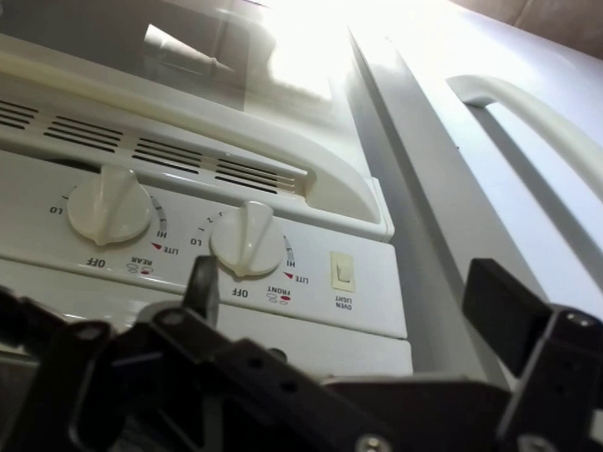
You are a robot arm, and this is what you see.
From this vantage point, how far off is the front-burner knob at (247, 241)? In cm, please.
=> It's 29.4 cm away.
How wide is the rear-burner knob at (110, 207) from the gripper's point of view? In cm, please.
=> That'd be about 5.0 cm.
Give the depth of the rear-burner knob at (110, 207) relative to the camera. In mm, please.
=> 277 mm or so.
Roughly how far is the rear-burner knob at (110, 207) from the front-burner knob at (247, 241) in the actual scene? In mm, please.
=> Looks like 87 mm.
